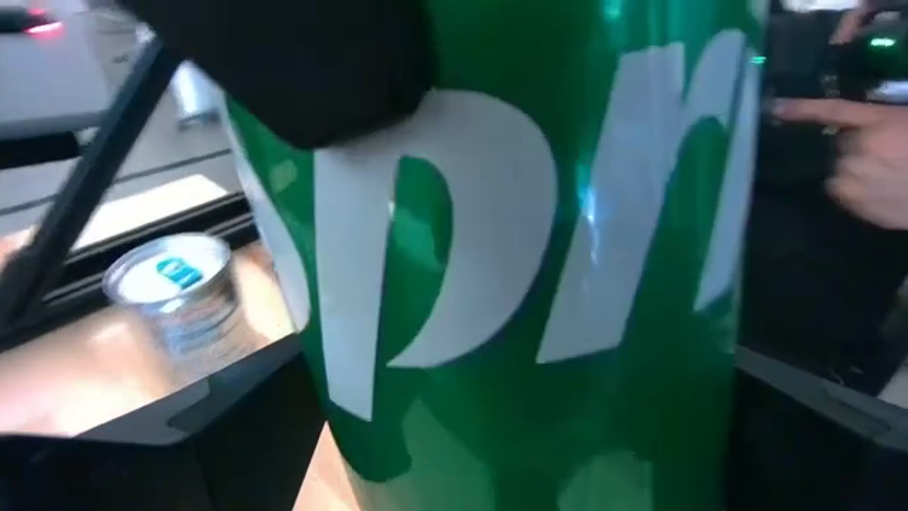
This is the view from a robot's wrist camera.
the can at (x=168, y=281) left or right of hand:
Left
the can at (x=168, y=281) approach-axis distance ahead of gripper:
9.7 cm
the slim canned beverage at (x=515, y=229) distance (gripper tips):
6.4 cm
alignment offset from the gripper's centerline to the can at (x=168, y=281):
Left 14.4 cm; down 2.6 cm
